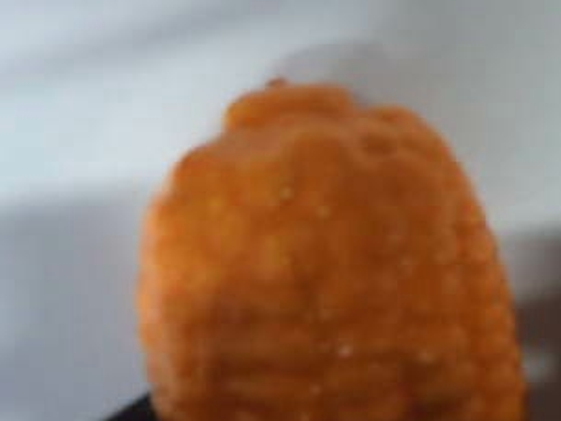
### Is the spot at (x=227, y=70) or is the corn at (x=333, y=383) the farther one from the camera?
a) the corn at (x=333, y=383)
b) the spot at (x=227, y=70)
b

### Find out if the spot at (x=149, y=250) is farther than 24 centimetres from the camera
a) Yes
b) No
b

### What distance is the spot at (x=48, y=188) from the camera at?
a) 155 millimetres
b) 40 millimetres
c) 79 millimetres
a

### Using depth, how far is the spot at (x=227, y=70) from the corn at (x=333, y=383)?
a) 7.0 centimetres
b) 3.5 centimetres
a

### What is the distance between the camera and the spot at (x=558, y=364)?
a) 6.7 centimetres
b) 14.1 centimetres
b

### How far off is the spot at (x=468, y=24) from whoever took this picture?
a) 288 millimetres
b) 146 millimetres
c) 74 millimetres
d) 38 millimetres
b

